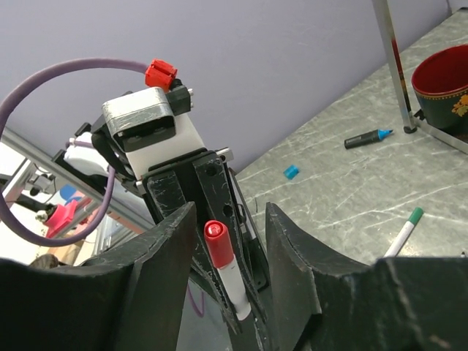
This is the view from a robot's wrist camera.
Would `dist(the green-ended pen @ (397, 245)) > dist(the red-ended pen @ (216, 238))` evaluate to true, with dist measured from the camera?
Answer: Yes.
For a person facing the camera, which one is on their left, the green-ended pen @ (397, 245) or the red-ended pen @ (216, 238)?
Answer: The green-ended pen.
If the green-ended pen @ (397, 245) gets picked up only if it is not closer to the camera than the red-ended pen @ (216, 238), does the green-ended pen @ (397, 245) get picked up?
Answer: Yes.
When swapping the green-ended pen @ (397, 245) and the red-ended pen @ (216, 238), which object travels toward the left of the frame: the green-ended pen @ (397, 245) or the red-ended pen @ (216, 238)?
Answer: The green-ended pen.
